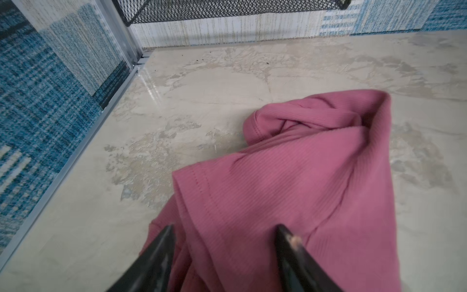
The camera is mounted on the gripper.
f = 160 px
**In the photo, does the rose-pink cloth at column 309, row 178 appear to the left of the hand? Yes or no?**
no

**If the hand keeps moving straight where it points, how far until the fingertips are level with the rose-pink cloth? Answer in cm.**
2.1 centimetres

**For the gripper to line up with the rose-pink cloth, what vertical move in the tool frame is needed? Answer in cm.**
2.1 centimetres up

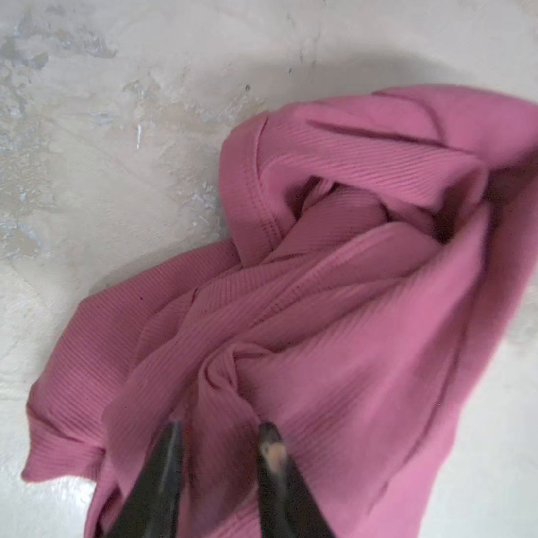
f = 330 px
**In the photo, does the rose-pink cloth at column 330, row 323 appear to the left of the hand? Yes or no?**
no

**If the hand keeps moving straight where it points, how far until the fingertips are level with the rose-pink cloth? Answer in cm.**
1.9 centimetres

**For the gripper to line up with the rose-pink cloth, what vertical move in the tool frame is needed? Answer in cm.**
2.5 centimetres up

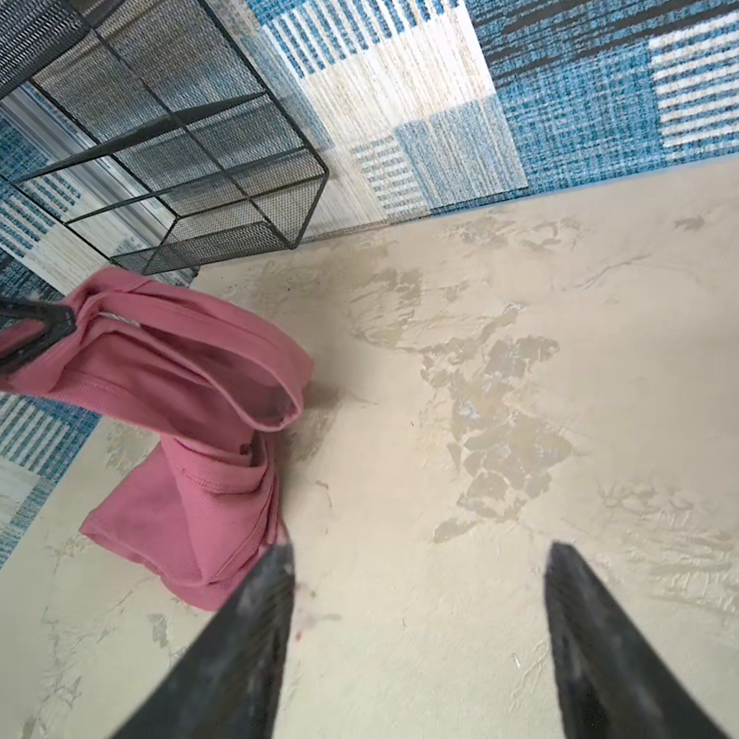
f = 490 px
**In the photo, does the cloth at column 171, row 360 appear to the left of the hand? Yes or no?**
yes

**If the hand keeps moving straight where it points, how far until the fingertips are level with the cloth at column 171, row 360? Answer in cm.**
23.4 centimetres

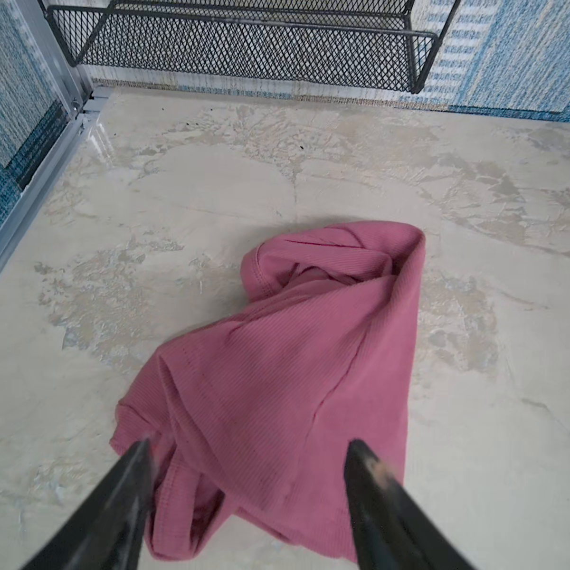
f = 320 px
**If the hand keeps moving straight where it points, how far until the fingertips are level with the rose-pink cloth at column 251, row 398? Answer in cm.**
6.4 centimetres

